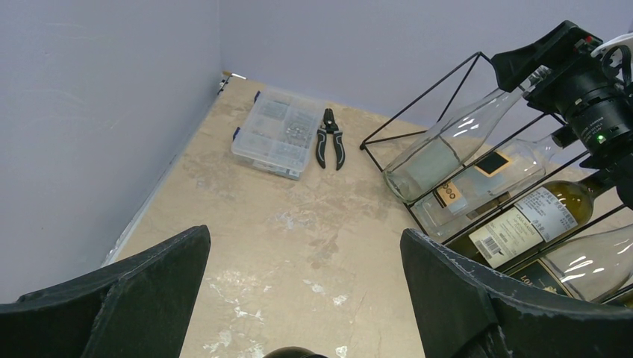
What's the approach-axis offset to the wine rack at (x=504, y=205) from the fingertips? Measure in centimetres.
About 21.8 centimetres.
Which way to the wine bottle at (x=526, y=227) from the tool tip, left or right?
Right.
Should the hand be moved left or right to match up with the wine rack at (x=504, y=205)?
Right.
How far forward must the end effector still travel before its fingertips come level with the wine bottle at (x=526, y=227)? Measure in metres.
About 0.168 metres.
